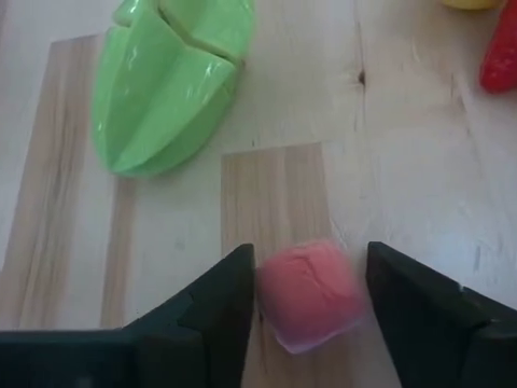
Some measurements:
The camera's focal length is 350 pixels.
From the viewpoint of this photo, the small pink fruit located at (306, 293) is 0.09m away.
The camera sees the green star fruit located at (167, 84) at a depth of 0.11m.
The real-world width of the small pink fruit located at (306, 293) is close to 0.03m.
